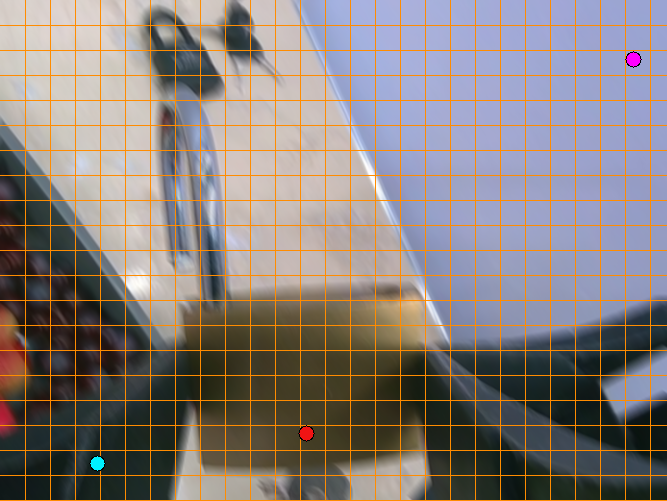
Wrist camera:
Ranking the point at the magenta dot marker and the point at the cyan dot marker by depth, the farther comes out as the point at the magenta dot marker.
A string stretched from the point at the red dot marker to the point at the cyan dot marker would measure 6.7 cm.
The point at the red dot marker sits 13.9 cm from the camera.
